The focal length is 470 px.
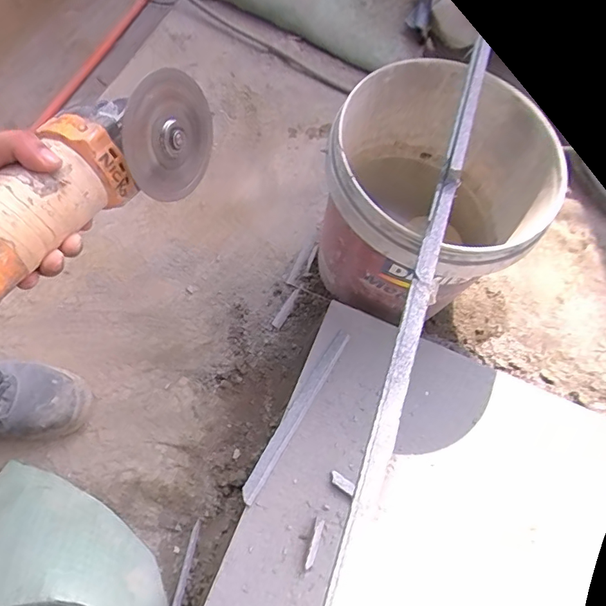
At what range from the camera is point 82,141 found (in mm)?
349

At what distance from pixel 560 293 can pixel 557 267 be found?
0.057 metres

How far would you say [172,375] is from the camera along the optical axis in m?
0.747

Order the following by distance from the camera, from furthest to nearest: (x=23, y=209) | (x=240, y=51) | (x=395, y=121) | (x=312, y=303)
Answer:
(x=240, y=51) > (x=312, y=303) > (x=395, y=121) > (x=23, y=209)

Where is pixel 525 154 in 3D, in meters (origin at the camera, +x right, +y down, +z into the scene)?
(0.293, -0.195, 0.621)

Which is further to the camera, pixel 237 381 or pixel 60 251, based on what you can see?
pixel 237 381

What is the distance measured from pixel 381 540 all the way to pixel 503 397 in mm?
265

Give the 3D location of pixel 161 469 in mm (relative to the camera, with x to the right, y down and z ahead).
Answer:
(-207, 244, 690)

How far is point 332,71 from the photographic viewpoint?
1.009 meters

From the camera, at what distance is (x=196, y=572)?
2.037 ft

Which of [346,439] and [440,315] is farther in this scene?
[440,315]

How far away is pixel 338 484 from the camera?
0.603 metres

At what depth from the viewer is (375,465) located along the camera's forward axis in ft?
1.199

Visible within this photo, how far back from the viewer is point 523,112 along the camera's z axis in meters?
0.630

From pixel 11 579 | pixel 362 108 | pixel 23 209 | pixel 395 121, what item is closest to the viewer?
pixel 23 209

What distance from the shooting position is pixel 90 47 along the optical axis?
3.862 feet

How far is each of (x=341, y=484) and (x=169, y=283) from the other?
0.437m

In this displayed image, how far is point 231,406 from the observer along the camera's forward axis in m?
0.737

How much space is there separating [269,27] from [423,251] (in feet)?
2.653

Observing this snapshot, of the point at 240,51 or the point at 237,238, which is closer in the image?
the point at 237,238

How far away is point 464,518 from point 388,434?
318 millimetres

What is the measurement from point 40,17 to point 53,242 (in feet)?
3.273

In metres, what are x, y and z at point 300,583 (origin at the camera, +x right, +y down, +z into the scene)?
(-0.003, 0.334, 0.560)
